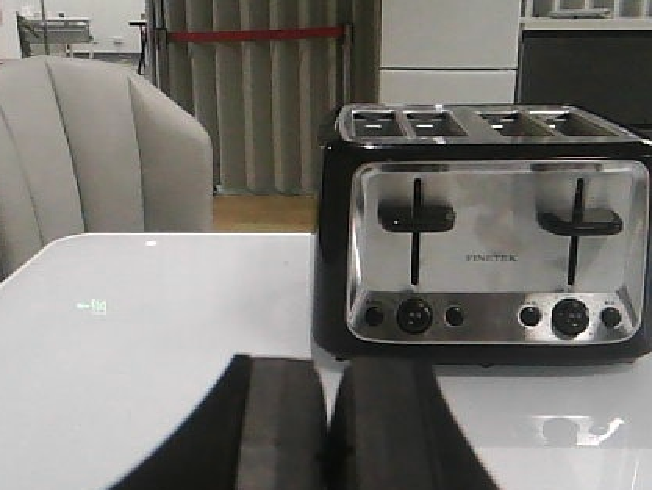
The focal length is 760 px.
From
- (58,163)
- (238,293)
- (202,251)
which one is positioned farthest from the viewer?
(58,163)

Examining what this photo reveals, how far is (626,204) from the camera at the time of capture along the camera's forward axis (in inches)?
21.36

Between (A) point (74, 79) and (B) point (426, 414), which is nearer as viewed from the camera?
(B) point (426, 414)

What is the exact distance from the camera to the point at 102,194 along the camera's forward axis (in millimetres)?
1604

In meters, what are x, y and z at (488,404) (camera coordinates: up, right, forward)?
(-0.112, 0.114, 0.538)

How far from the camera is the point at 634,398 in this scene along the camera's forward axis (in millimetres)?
547

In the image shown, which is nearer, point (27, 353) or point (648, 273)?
point (648, 273)

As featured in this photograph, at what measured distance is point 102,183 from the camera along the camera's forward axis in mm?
1597

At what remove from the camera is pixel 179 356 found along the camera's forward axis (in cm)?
61.7

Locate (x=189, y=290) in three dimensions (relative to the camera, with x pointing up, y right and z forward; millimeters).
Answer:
(-45, -134, 756)

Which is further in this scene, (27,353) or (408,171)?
(27,353)

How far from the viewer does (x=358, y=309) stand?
570 millimetres

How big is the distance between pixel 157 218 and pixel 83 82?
12.50 inches

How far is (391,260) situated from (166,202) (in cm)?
116.3

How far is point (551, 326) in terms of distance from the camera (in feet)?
1.850

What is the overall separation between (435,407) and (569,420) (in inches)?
17.91

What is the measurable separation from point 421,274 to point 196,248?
38.2 centimetres

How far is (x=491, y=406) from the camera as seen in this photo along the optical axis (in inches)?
21.18

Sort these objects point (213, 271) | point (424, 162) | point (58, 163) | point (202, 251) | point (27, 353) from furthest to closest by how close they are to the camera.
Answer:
point (58, 163) > point (202, 251) > point (213, 271) > point (27, 353) > point (424, 162)

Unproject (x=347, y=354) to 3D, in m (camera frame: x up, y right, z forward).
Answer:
(-0.083, 0.017, 0.584)

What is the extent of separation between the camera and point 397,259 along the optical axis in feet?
1.845

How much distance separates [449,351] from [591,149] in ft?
0.581

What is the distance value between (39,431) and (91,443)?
4.1 cm
